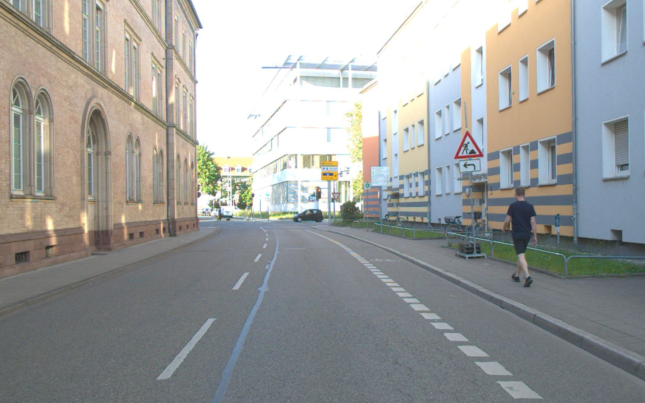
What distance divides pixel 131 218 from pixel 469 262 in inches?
613

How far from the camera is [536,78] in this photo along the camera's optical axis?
19.4 m

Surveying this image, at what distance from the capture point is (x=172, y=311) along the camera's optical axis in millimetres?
9161

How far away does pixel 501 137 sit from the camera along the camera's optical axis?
2238 centimetres

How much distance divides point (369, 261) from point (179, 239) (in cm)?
1594

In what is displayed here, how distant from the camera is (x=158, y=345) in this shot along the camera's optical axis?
6867mm

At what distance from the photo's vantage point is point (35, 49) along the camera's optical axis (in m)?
15.7

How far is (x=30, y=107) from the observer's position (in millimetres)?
15457

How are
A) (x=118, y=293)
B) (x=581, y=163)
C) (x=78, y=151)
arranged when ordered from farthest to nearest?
(x=78, y=151), (x=581, y=163), (x=118, y=293)

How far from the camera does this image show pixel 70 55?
18.1m

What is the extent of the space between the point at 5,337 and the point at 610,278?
33.0ft

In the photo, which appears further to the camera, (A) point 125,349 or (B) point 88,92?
(B) point 88,92

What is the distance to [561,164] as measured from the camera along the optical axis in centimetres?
1776

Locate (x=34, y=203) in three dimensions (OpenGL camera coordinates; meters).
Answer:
(-7.32, -0.04, -15.57)

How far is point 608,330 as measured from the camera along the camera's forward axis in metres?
7.05

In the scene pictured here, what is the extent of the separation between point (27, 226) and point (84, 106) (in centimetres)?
574

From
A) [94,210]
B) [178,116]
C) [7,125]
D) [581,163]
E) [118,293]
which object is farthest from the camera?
[178,116]

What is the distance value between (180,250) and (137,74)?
8829 mm

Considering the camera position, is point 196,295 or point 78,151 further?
point 78,151

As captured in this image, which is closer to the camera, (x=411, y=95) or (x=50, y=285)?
(x=50, y=285)

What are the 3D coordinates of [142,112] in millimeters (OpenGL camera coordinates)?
(-8149, 3819, -27621)

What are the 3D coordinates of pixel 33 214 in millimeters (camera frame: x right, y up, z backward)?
(-7302, -318, -15427)

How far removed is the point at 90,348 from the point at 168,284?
566 centimetres
